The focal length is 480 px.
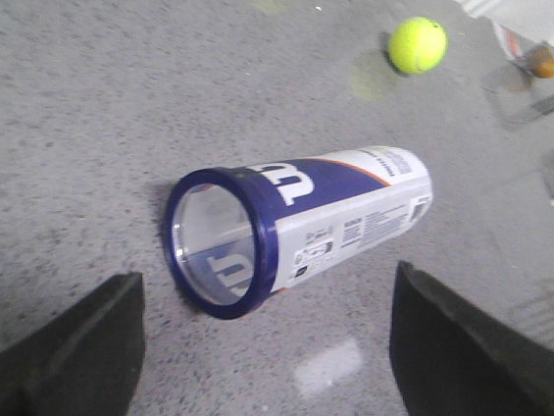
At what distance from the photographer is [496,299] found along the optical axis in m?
0.543

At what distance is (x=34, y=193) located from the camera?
23.6 cm

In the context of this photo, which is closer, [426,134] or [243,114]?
[243,114]

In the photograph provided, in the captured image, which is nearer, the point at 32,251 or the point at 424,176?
the point at 32,251

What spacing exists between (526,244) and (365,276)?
382 mm

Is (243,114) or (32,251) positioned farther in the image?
(243,114)

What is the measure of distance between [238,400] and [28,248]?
0.137m

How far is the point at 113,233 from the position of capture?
0.257m

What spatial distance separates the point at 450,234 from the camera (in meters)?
0.528

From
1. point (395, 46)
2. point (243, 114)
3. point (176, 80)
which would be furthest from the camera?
point (395, 46)

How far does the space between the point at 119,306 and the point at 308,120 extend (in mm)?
352

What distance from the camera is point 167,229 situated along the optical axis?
0.887ft

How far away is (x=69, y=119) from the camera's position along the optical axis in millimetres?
265

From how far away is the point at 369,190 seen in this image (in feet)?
1.004

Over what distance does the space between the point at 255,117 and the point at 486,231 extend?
0.363 m

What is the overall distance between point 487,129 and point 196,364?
0.648 metres

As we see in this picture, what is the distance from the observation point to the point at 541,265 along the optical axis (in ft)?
2.220

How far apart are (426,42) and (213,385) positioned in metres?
0.463

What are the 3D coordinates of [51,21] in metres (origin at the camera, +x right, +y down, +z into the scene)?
(-0.134, -0.111, 0.282)

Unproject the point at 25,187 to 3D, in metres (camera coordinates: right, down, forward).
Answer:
(-0.123, -0.010, 0.234)

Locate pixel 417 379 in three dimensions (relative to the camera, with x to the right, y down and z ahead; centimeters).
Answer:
(2.8, 3.4, 9.7)

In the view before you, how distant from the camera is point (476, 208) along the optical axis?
0.602 meters

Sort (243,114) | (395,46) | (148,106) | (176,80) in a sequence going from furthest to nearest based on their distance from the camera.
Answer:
(395,46), (243,114), (176,80), (148,106)
